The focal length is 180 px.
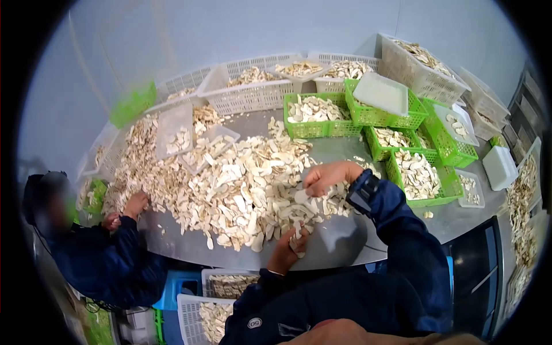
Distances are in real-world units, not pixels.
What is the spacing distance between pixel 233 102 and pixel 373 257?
0.926 m

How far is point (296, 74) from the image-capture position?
714mm

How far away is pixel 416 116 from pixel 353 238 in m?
0.537

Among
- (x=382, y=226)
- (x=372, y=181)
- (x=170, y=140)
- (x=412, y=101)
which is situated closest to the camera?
(x=382, y=226)

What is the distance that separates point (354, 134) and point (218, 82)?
0.831 m

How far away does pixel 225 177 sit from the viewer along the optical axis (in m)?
0.518

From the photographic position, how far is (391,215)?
0.341m

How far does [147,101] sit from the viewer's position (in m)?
0.792

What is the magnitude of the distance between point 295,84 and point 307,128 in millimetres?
234

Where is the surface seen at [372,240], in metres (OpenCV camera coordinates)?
(0.281, 0.228, 0.489)

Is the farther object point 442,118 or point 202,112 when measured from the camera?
point 202,112

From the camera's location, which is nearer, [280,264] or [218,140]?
[280,264]

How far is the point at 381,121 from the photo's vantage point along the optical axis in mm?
601

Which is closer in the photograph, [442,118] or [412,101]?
[442,118]

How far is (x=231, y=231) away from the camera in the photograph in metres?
0.524

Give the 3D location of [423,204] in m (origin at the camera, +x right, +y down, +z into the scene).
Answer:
(0.519, 0.127, 0.505)

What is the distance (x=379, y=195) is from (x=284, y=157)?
33.8 centimetres

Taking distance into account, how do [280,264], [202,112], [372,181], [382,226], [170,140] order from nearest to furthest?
[382,226], [372,181], [280,264], [170,140], [202,112]

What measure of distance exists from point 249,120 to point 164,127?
1.506 feet

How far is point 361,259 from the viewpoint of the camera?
46.9 cm

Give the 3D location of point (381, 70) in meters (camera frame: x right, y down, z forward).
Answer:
(0.622, -0.649, 0.878)

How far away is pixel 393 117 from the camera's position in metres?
0.577

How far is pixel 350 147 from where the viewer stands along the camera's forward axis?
70.2cm
